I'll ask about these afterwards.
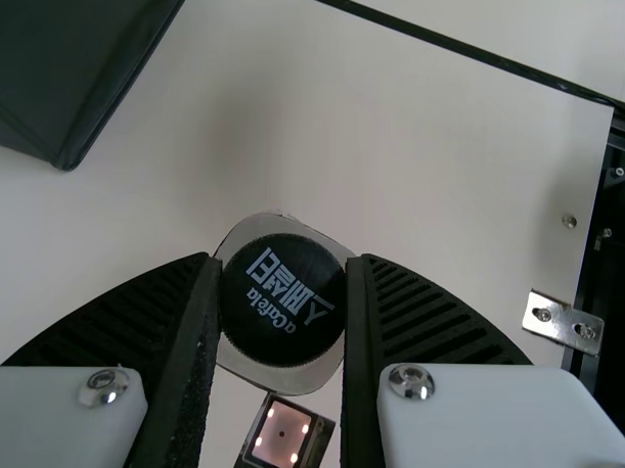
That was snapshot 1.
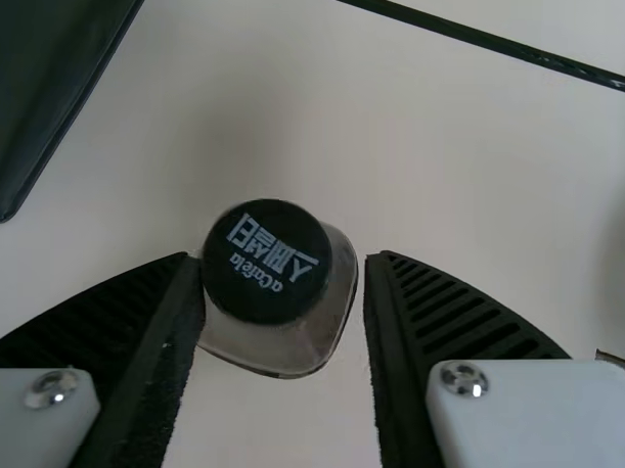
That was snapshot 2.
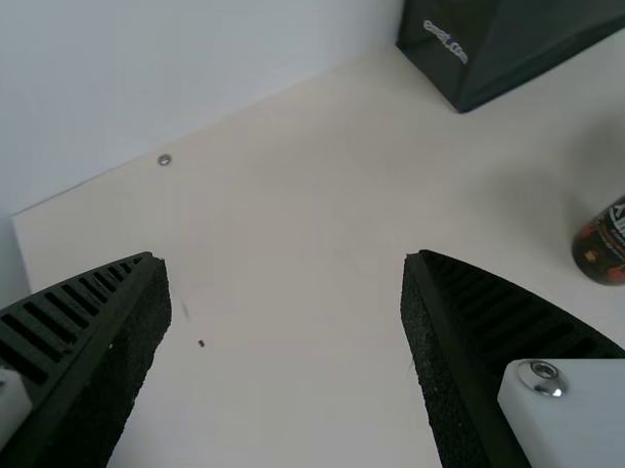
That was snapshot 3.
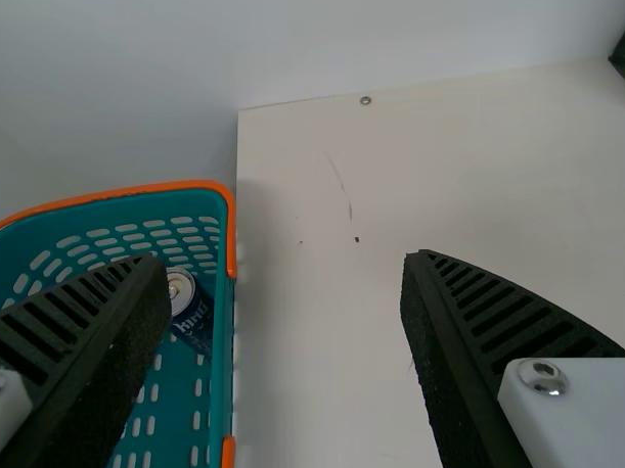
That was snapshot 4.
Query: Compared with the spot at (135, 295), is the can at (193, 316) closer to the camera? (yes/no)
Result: No
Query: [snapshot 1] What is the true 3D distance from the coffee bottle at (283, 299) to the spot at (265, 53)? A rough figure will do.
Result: 350 millimeters
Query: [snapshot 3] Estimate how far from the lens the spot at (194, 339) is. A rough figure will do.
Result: 366 millimeters
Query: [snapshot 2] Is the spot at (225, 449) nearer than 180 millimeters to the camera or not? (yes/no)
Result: No
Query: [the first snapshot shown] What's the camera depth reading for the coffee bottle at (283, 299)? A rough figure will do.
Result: 118 millimeters
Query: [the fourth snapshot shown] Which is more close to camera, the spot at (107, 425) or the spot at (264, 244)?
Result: The spot at (107, 425)
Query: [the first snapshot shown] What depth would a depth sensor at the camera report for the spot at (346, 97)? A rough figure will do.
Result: 394 millimeters
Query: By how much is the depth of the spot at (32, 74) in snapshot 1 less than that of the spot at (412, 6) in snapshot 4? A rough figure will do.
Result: 146 millimeters
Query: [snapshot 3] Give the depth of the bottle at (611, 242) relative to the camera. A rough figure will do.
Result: 328 millimeters
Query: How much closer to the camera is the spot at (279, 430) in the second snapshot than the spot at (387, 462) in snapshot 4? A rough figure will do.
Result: 55 millimeters
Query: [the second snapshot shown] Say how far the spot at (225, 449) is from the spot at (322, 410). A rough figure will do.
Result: 65 millimeters
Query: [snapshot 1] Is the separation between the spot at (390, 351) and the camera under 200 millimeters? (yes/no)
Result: Yes
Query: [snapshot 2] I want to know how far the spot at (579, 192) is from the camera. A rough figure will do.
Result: 308 millimeters
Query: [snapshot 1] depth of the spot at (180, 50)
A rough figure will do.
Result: 394 millimeters
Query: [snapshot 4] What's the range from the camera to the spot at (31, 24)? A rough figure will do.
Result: 410 millimeters
